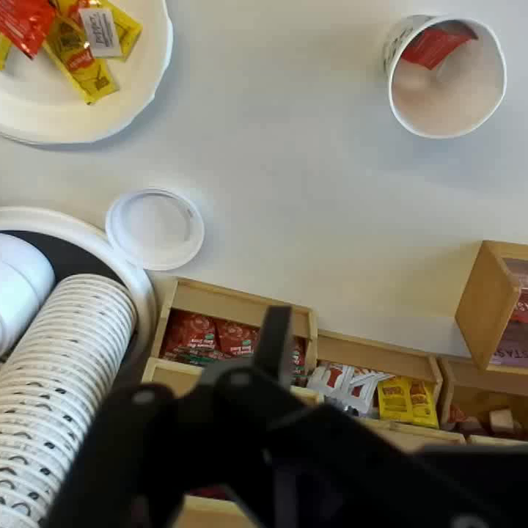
If a robot mixed up left and right and fetched what it thought was the left one of the lid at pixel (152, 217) and the red packet at pixel (433, 45) in this image, which would it bring, the lid or the red packet at pixel (433, 45)?
The red packet
To guard the red packet at pixel (433, 45) against a sideways collision with the lid, on which side of the red packet at pixel (433, 45) should a bumper go, right or left?
Left
Sweeping a ruler's edge top-to-bottom across the picture, which object does it meet first, the lid or the red packet at pixel (433, 45)?
The red packet
